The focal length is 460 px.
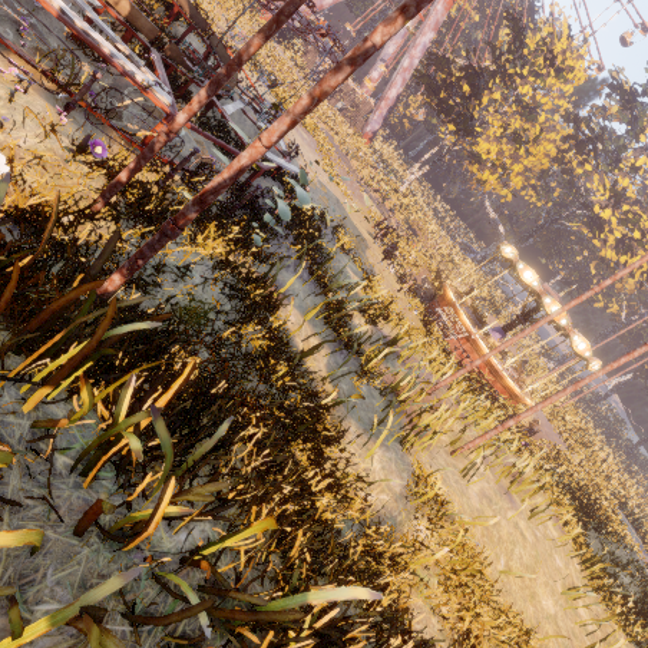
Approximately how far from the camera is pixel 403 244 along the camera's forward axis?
27.4 meters

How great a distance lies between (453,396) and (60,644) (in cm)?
1355

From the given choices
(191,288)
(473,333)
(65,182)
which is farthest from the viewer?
(473,333)

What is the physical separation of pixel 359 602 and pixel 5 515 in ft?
11.2

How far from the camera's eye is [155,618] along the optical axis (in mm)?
2595

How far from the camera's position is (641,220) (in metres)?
43.7

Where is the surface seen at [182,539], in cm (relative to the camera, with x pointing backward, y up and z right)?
(-331, -147, -97)

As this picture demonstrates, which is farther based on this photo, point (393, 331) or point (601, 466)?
point (601, 466)

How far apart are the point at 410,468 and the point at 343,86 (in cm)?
4612

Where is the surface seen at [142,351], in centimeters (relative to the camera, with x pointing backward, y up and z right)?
(-498, -28, -192)

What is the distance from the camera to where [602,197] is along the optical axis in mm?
44985

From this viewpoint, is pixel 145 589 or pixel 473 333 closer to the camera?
pixel 145 589

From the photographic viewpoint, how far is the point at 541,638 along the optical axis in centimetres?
1054

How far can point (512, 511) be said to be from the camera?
40.1ft

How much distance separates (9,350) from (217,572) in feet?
6.61

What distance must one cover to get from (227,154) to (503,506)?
1226cm

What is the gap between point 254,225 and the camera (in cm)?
1097

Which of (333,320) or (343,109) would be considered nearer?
(333,320)

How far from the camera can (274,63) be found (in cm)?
3194

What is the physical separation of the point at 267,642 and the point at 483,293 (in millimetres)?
43526

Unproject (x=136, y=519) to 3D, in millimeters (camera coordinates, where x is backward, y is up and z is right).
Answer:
(-2657, -1069, -1029)

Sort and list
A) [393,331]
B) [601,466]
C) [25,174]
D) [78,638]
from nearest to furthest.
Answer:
[78,638]
[25,174]
[393,331]
[601,466]

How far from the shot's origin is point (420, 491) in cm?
928
